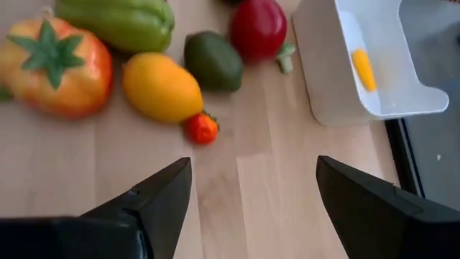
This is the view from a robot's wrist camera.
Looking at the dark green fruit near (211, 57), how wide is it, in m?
0.059 m
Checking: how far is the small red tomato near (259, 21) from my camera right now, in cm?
24.9 cm
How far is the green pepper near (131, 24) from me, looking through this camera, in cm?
19.6 cm
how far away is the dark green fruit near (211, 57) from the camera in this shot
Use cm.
23.3 cm
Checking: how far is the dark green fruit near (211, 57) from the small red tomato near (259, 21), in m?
0.068 m
